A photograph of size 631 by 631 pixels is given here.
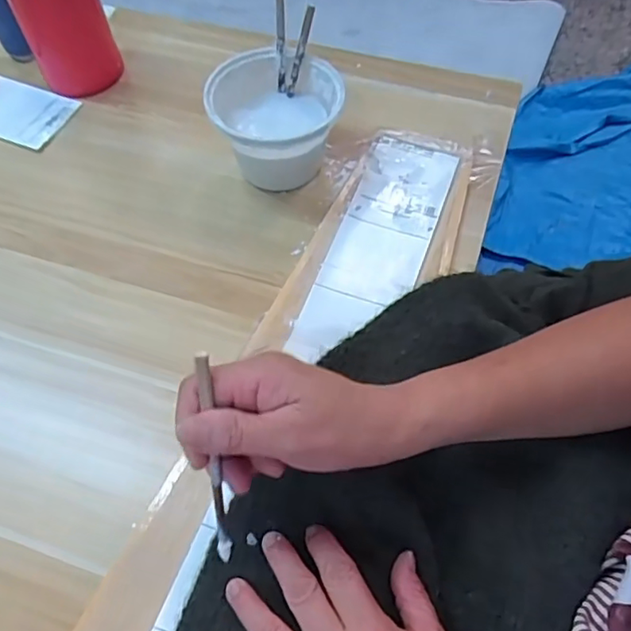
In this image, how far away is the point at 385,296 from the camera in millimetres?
467

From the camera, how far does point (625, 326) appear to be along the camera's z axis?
0.356 meters

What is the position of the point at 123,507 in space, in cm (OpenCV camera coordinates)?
(-12.9, 12.9, 38.6)

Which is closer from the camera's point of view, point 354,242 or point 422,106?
point 354,242

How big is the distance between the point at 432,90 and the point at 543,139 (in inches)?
40.07

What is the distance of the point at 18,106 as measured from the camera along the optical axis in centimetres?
61.2

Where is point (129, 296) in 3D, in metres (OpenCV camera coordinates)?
(-0.150, -0.014, 0.479)

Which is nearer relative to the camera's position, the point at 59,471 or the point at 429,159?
the point at 59,471

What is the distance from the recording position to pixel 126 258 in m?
0.502

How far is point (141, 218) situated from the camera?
52.6cm

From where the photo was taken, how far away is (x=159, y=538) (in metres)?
0.371

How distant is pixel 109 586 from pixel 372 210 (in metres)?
0.350

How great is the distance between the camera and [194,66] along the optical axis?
24.78 inches

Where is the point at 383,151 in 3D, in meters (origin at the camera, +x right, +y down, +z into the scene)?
(0.061, -0.147, 0.546)

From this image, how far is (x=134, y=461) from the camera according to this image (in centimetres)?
40.0

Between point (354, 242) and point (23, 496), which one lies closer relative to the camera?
point (23, 496)

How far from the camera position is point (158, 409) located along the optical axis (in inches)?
16.59

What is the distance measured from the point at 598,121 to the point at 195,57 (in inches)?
49.32

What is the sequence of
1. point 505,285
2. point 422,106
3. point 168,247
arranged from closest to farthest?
point 168,247 → point 422,106 → point 505,285

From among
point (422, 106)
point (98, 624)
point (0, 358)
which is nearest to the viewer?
point (98, 624)

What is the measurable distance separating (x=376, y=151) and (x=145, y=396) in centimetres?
29.7

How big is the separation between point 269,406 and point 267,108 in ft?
1.045

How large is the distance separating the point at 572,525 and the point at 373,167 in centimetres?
33.8
